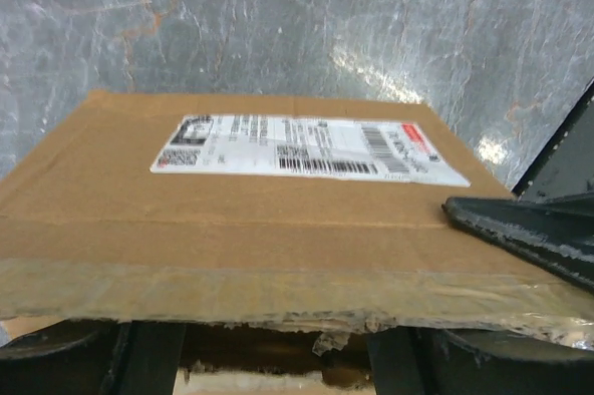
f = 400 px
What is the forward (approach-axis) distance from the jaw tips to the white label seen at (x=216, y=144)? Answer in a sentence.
The axial distance from the jaws to the white label seen at (x=216, y=144) is 5.3 cm.
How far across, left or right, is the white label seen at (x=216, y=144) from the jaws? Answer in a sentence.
The lateral move that lines the hand up with the white label seen at (x=216, y=144) is 2.6 cm to the left.
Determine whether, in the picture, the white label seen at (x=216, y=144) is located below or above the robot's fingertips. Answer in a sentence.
In the picture, the white label seen at (x=216, y=144) is above the robot's fingertips.
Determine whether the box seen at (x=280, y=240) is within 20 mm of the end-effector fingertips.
nope
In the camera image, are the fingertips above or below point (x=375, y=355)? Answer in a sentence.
In the camera image, the fingertips are above point (x=375, y=355).
